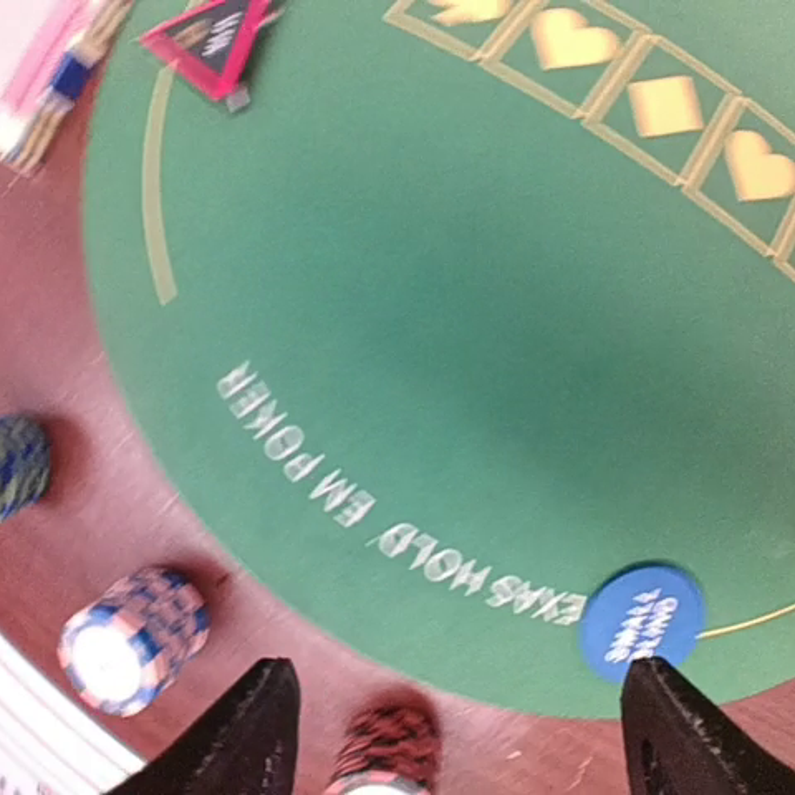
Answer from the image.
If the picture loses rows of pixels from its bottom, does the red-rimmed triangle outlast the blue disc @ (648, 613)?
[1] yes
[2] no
1

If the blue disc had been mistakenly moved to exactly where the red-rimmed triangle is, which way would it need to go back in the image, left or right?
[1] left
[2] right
2

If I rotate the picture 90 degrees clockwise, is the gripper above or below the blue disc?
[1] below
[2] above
2

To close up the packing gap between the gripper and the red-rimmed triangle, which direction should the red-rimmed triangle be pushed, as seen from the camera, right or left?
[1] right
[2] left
1

